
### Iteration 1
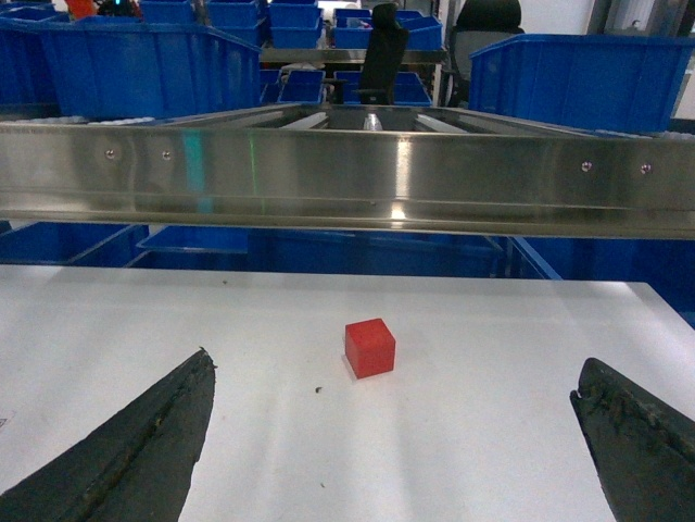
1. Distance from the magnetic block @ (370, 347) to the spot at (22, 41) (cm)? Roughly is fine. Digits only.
101
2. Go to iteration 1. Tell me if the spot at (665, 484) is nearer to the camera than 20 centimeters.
yes
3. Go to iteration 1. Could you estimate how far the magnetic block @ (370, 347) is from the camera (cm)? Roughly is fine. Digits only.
36

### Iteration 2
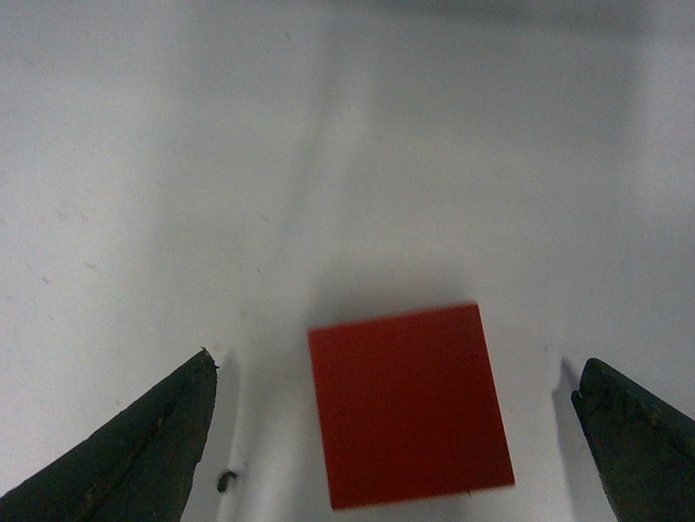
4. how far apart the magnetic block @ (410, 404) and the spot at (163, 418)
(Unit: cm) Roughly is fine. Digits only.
5

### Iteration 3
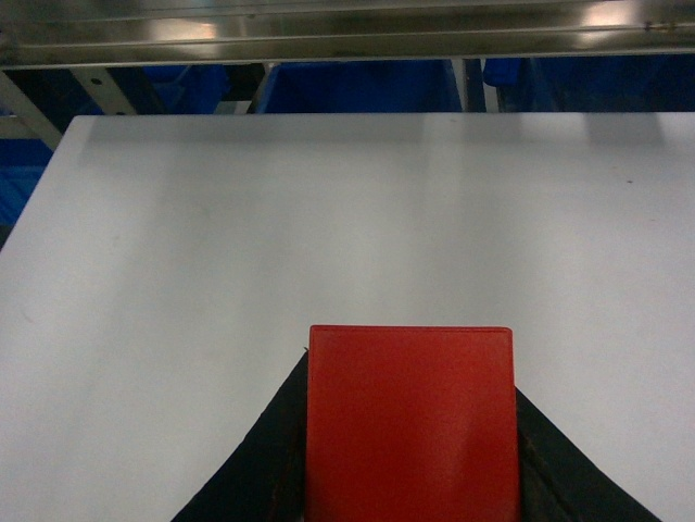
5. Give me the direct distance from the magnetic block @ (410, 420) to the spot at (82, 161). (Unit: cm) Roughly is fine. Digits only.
44
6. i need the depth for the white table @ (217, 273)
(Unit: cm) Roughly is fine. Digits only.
32
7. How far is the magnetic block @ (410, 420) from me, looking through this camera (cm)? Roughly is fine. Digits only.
7
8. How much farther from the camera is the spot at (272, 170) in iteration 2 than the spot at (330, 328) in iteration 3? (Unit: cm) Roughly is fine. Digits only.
6

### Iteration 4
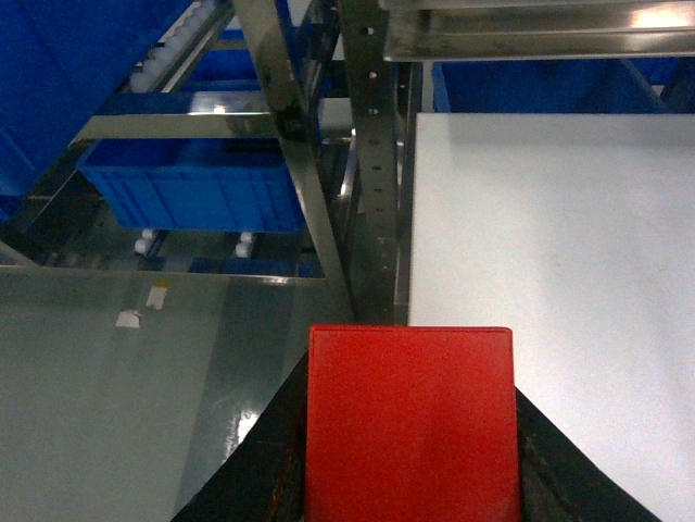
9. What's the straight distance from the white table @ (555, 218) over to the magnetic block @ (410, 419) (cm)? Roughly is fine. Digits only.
29
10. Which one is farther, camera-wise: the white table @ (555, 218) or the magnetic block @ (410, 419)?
white table
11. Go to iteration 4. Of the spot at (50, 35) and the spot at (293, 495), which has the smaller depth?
spot at (293, 495)
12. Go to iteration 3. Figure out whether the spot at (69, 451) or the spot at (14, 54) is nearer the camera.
spot at (69, 451)
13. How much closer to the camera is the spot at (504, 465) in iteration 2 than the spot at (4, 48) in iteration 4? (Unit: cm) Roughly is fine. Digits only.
29
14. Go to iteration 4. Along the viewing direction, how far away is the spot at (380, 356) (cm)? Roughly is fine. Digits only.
7
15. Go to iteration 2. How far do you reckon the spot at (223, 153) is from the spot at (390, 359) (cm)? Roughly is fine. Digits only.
9
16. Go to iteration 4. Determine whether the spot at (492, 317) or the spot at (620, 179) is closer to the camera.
spot at (492, 317)
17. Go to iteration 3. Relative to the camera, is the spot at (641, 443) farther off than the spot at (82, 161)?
no
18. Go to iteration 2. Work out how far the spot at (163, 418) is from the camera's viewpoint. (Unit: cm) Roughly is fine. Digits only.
8
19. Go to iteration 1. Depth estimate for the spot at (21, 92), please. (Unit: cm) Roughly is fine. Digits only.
89
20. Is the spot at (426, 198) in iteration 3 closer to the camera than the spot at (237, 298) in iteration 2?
no
